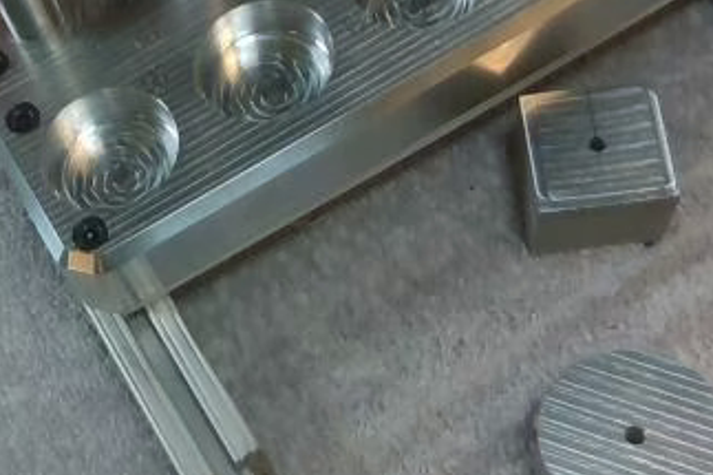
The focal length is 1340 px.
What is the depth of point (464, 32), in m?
0.384
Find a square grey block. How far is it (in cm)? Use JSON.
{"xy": [601, 180], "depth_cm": 39.0}
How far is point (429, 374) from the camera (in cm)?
40.7
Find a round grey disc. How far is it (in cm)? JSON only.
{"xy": [630, 427], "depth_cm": 36.3}
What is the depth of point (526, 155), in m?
0.399
